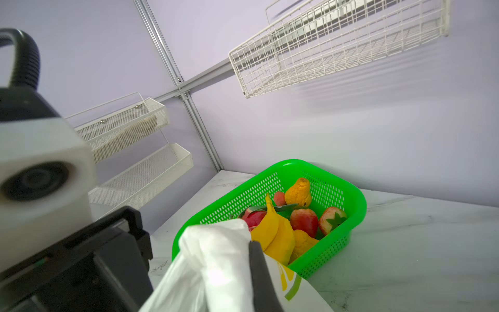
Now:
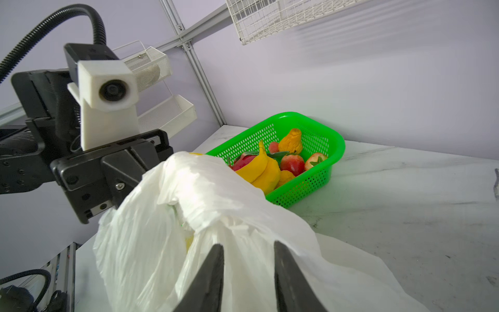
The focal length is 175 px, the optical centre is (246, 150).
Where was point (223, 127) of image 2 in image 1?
[220, 172]
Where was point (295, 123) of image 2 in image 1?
[301, 171]
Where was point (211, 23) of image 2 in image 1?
[211, 76]
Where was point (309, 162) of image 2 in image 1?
[325, 219]
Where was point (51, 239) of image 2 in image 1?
out of view
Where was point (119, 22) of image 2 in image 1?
[119, 76]
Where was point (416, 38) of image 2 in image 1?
[421, 90]
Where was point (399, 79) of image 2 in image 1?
[407, 128]
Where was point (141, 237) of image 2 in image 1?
out of view
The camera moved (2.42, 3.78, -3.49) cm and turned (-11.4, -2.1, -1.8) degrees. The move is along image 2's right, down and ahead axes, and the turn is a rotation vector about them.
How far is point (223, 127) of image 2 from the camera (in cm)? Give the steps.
Same point in image 1: (220, 172)
Lens distortion: small
Without the rotation = (220, 172) rotated by (11.4, 2.1, 1.8) degrees = (227, 136)
Parallax in y = 136 - 127 = 9 px, too small to triangulate
Depth by eye ≈ 88.5 cm
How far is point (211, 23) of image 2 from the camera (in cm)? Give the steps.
Same point in image 1: (211, 76)
Lens distortion: small, but non-square pixels can throw off triangulation
Depth by eye ≈ 57.2 cm
